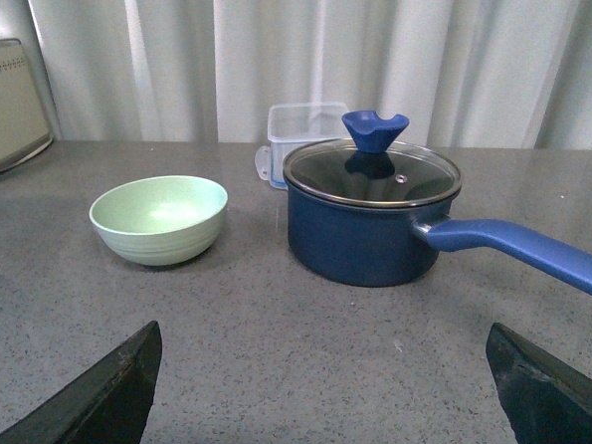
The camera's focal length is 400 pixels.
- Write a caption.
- Cookware and dishes rest on a gray speckled surface in front of white curtains, seen from a gripper's camera.
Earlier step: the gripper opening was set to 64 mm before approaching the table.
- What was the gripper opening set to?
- The gripper opening was set to 64 mm.
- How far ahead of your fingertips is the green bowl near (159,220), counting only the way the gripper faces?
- 0.33 meters
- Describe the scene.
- A dark blue pot with a lid and a long blue handle sits on a gray speckled surface, with a pale green bowl to its left. A clear, whitish container stands behind the pot, and a beige object is partly visible at the left edge. White curtain-like panels fill the background, and two dark gripper fingers show at the bottom corners.
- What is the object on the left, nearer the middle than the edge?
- It is a pale green bowl.
